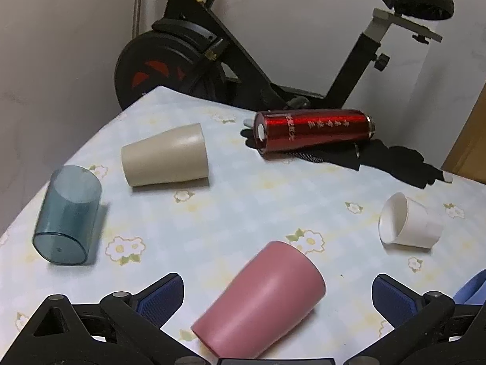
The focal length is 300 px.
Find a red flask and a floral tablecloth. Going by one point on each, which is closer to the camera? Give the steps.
Red flask: at (310, 131), depth ≈ 42.5 cm
Floral tablecloth: at (243, 208), depth ≈ 36.1 cm
Comparison: 36.1 < 42.5
Closer to the camera: floral tablecloth
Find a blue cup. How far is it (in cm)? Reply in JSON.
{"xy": [480, 289], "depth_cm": 25.1}
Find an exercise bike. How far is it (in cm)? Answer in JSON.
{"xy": [211, 50], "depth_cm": 78.1}
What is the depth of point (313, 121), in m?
0.426
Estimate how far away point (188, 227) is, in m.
0.326
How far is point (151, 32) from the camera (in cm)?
77.7
